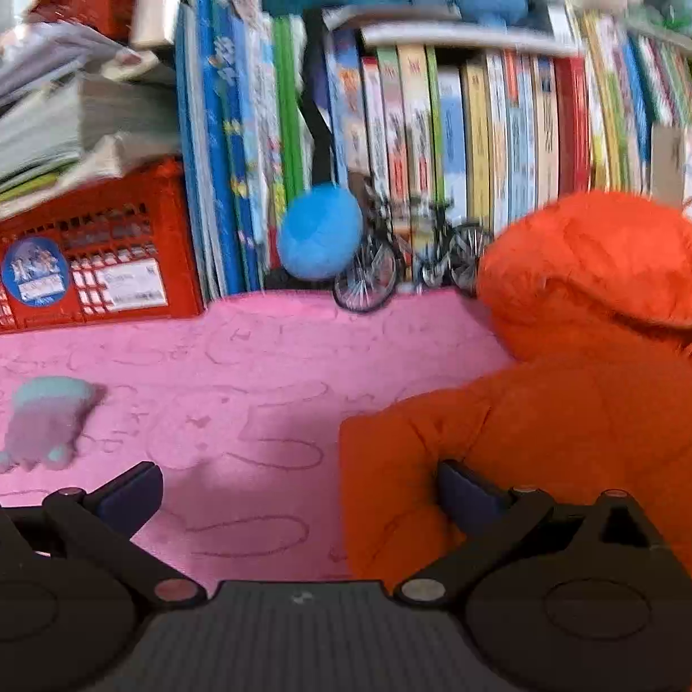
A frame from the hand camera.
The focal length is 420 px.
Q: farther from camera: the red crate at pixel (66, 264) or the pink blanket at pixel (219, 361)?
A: Comparing the pink blanket at pixel (219, 361) and the red crate at pixel (66, 264), the more distant object is the red crate.
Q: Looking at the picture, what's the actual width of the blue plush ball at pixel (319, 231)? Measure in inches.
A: The blue plush ball at pixel (319, 231) has a width of 2.3 inches.
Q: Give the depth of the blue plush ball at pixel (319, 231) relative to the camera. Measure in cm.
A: The depth of the blue plush ball at pixel (319, 231) is 30.1 centimeters.
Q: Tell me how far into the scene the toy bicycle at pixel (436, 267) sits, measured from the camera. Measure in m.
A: The toy bicycle at pixel (436, 267) has a depth from the camera of 0.338 meters.
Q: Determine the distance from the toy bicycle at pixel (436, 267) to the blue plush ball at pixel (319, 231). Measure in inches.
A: Measured point to point, the toy bicycle at pixel (436, 267) and the blue plush ball at pixel (319, 231) are 4.3 inches apart.
